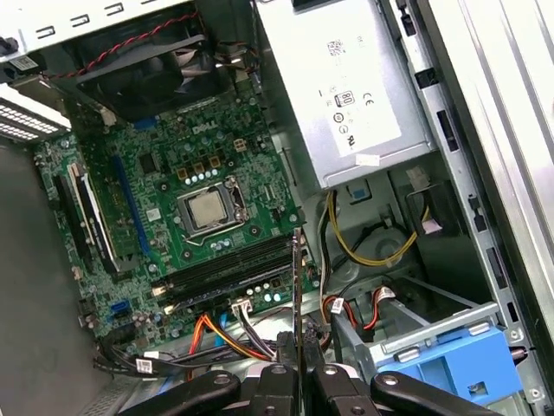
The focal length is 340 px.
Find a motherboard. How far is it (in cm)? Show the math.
Location: (177, 217)
Opposite edges: (63, 240), (286, 177)
Size in the image = √((286 − 63)² + (240 − 177)²) = 232 px
Actual size ≈ 24.3 cm
Distance from the camera = focal length × actual size / size in the image = 340 × 24.3 / 232 = 35.6 cm
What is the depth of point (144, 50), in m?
0.221
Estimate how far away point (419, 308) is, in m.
0.267
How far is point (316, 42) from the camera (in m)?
0.225
